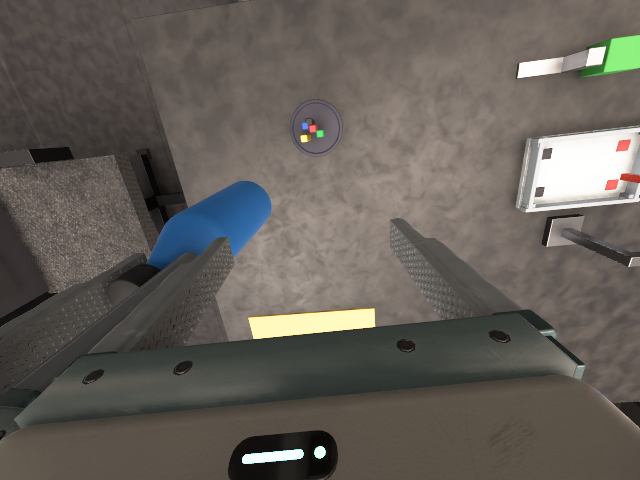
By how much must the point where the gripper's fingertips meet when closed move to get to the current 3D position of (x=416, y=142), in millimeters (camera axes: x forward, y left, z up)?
(359, -212, 209)

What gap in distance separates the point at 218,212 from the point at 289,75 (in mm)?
404

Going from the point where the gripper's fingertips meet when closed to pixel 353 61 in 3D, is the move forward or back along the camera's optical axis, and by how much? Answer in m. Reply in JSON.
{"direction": "forward", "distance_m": 0.308}

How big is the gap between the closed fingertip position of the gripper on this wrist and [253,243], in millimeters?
486

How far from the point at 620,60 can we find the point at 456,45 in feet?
0.891

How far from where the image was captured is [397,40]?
501 mm

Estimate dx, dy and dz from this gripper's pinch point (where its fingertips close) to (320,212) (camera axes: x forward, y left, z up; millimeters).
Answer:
(424, -9, 67)

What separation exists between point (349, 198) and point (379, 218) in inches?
3.43

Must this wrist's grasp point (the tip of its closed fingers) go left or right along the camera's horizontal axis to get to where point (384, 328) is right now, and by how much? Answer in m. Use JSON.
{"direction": "right", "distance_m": 0.026}

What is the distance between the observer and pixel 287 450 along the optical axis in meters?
0.047

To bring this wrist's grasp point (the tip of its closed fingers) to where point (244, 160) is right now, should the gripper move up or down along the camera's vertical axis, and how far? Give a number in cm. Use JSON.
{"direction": "up", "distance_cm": 17.8}

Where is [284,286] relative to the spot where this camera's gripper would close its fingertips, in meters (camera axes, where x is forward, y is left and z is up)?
(0.504, 0.087, -0.122)

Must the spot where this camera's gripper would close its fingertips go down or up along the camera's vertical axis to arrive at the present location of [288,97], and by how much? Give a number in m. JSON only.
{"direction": "up", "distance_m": 0.291}

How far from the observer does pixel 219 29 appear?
0.503 metres

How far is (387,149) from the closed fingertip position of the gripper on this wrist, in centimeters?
44.3

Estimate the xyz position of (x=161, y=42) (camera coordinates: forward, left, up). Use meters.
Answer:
(0.514, 0.305, 0.380)

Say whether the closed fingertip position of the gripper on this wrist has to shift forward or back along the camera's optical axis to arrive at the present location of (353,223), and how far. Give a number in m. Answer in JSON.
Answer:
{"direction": "forward", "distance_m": 0.431}

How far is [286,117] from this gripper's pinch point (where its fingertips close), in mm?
437

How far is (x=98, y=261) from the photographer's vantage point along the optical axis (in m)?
0.964

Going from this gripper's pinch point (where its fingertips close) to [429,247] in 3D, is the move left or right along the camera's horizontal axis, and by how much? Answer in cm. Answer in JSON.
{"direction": "right", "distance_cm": 6.7}
